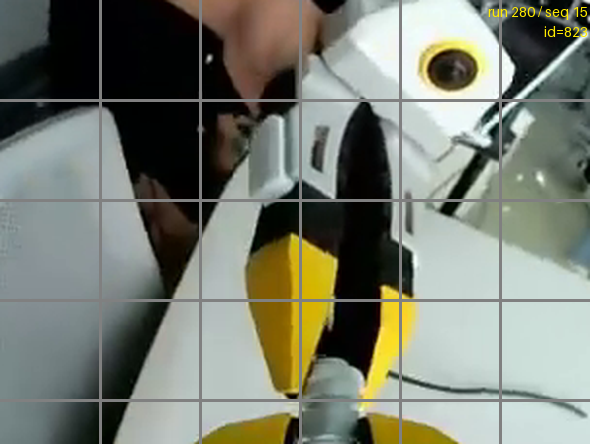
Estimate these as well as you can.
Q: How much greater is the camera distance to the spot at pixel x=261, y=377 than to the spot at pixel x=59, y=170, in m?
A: 0.072 meters
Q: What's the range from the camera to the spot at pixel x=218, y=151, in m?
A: 0.862 meters
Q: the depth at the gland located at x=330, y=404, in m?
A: 0.106 meters
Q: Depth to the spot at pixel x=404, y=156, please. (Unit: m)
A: 0.175 meters
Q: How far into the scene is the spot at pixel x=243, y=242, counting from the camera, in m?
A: 0.460 meters
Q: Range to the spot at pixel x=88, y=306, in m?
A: 0.321 meters
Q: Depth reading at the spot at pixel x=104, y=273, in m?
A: 0.343 meters
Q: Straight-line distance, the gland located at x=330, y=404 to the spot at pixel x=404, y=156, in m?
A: 0.112 meters
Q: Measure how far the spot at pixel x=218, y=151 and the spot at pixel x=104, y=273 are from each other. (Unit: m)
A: 0.555 meters
